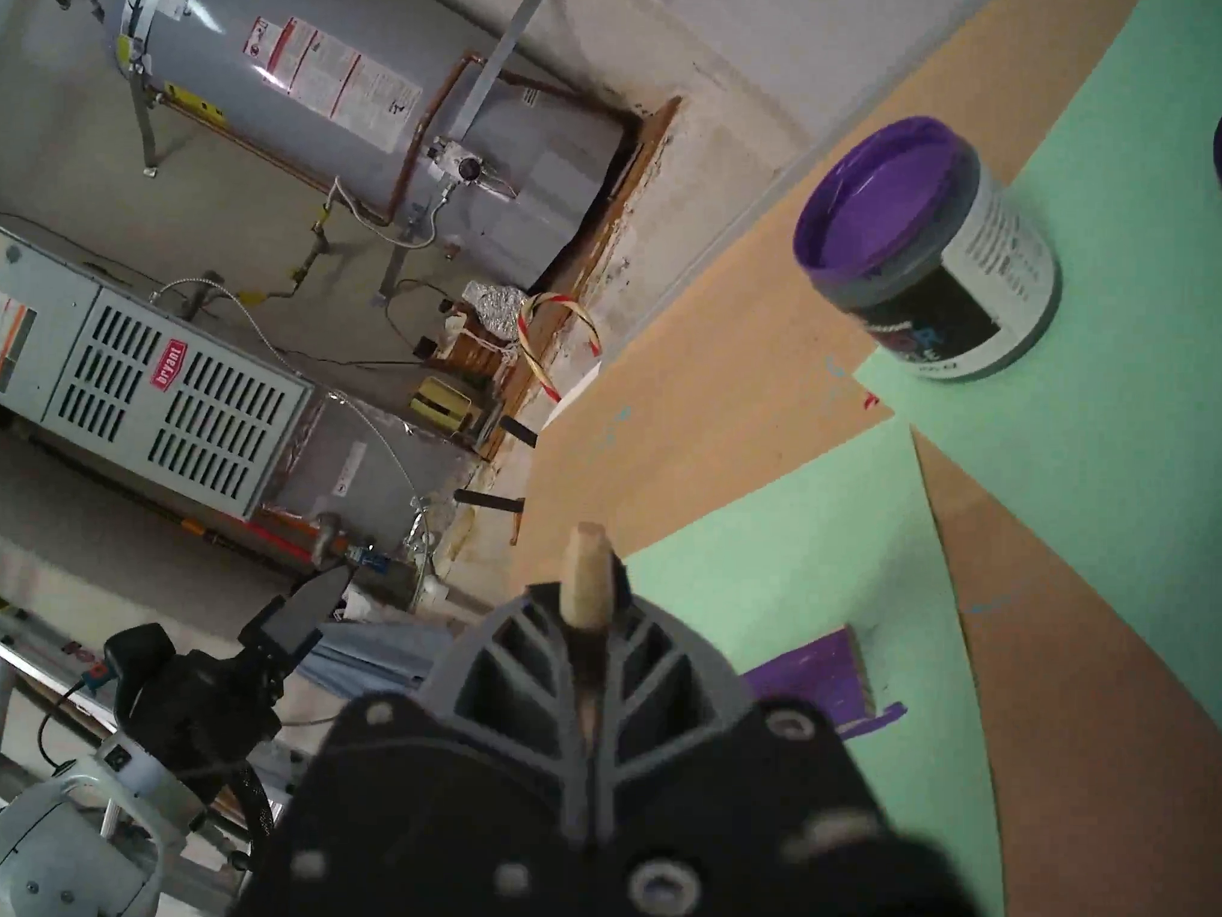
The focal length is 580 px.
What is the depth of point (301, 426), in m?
1.418
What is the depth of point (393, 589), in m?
1.520
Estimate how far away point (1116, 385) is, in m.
0.164
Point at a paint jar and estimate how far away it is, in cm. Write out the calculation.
Position in the image: (910, 236)
Edge pixels: (859, 320), (1002, 193)
Span in the image = √((1002 − 859)² + (320 − 193)²) = 191 px
Real span ≈ 6.2 cm
Depth = focal length × real span / span in the image = 580 × 6.2 / 191 = 18.8 cm
